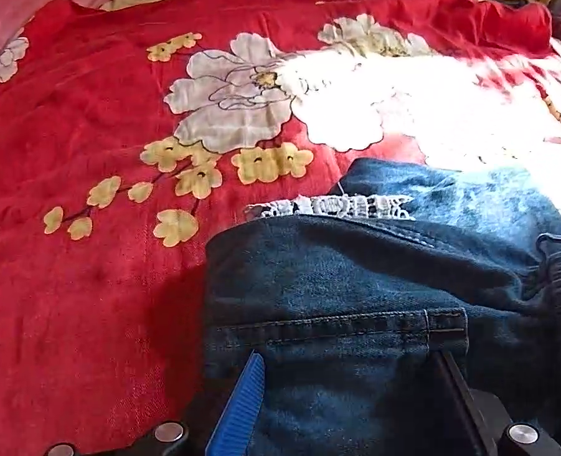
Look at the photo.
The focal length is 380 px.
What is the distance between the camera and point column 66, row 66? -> Close to 305 mm.
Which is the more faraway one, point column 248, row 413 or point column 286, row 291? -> I'd go with point column 286, row 291.
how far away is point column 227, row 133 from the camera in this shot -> Close to 228 mm.
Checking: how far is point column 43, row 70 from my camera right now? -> I'd estimate 324 mm.
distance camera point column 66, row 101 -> 242 mm from the camera.
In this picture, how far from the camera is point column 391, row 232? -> That's 133 mm.
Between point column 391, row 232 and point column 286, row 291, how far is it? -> They're about 43 mm apart.
